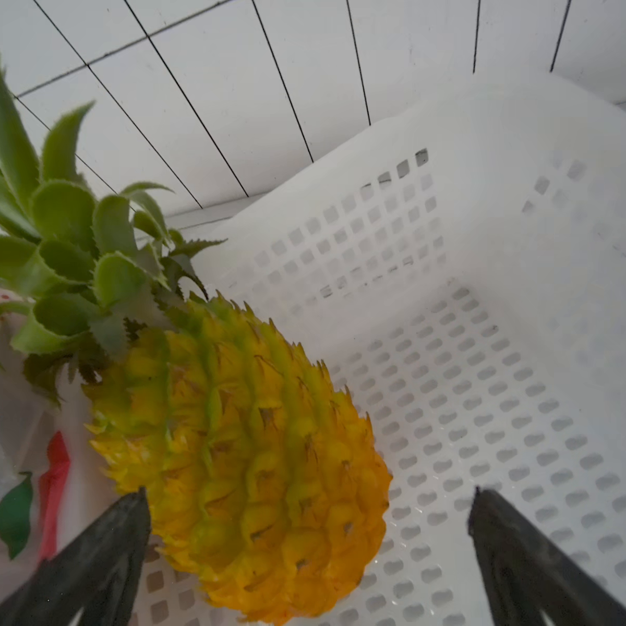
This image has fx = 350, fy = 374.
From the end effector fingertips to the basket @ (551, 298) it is 17.1 cm.
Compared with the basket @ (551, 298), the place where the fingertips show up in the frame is lower.
